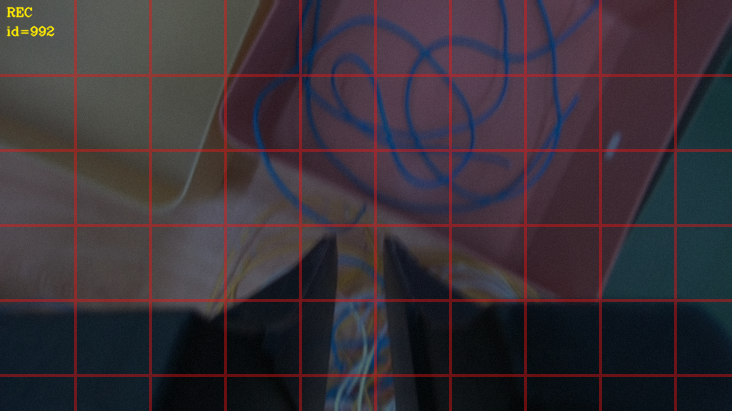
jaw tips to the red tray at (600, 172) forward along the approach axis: 0.06 metres
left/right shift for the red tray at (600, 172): Right 0.14 metres
